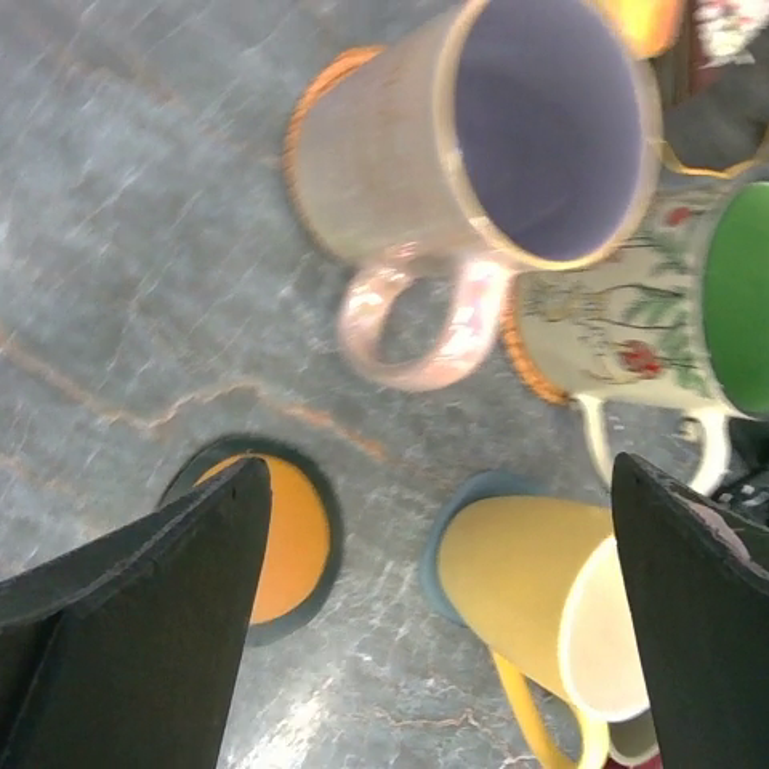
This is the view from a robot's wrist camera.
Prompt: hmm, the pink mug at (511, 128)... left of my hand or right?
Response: Should be right.

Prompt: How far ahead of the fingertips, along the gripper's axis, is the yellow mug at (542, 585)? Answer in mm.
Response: Looks like 31mm.

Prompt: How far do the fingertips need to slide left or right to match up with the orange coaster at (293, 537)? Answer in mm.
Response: Maybe 64mm left.

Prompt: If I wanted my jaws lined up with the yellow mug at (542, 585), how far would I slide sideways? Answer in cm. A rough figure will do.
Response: About 4cm right.

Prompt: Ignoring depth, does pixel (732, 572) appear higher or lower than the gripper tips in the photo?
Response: In the photo, pixel (732, 572) appears lower than the gripper tips.

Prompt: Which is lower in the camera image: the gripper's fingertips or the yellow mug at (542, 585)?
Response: The yellow mug at (542, 585) is lower in the camera image.

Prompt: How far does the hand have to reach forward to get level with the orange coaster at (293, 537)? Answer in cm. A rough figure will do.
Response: 6cm more.

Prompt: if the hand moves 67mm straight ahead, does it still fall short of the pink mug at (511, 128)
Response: Yes

